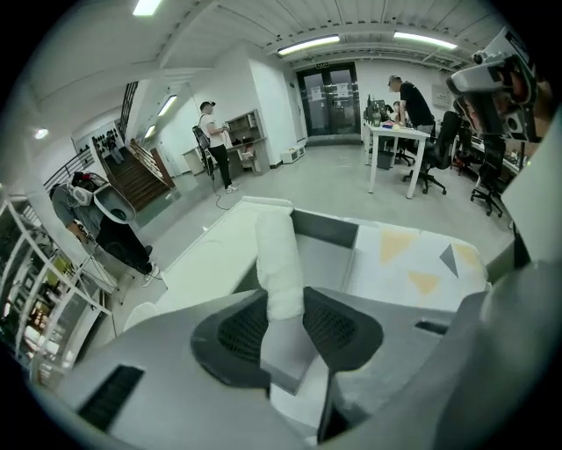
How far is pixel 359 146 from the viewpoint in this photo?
338.9 cm

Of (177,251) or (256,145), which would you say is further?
(256,145)

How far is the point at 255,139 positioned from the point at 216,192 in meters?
1.402

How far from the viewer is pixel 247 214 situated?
27.4 centimetres

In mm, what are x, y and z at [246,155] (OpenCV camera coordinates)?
(-716, -1344, 2388)

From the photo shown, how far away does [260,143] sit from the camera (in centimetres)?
250.3

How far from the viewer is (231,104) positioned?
86.35 inches

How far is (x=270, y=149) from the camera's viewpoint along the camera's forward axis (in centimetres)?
268.5

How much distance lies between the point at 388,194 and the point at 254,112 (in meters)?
2.752

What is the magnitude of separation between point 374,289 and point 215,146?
2491 millimetres

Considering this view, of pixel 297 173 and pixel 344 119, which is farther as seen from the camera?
pixel 344 119

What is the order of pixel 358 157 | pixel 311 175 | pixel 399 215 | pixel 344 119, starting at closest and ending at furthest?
pixel 399 215 < pixel 311 175 < pixel 358 157 < pixel 344 119

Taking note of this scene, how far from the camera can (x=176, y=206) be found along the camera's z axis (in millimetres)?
2062

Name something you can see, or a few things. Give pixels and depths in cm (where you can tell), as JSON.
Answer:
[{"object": "grey box", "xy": [327, 257], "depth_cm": 23.8}, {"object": "white cylinder", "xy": [277, 255]}, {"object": "cream lid", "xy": [219, 255], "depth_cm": 20.1}]

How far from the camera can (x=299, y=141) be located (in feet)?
12.799

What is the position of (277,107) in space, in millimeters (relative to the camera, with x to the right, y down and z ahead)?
(-136, -2726, 2533)

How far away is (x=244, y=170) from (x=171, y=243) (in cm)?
245.3

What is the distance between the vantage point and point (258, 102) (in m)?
2.042
